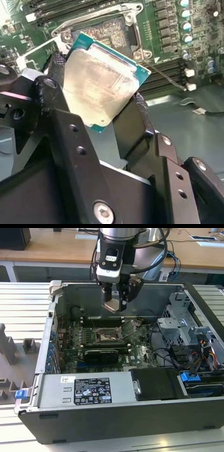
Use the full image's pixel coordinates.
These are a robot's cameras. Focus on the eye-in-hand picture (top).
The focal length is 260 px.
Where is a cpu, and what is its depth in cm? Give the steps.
Position in the image: (101, 87)
Edges: (64, 65), (126, 103)
Apparent size = sqrt((126 - 64)**2 + (103 - 65)**2) = 73 px
Physical size ~ 4.2 cm
Depth = focal length * physical size / apparent size = 260 * 4.2 / 73 = 15.0 cm
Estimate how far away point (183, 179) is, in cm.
9.3
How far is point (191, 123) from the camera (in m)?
0.29
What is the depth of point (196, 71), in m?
0.31
